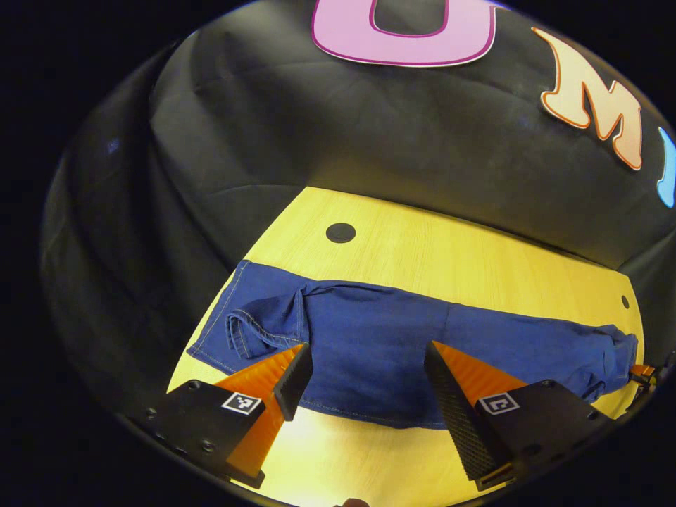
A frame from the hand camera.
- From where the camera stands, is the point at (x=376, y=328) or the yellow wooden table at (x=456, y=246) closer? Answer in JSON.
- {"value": "point at (x=376, y=328)"}
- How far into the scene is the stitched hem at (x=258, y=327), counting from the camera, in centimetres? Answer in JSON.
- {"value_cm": 25.5}
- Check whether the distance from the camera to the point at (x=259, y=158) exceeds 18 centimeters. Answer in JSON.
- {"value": true}
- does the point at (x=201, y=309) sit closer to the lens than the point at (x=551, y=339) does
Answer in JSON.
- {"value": false}
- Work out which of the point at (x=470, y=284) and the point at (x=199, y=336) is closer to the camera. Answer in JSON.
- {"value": "point at (x=199, y=336)"}
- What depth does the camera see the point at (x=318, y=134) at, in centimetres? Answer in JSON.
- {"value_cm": 34.7}
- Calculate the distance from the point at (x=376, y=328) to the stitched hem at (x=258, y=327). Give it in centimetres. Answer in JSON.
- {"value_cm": 14.6}
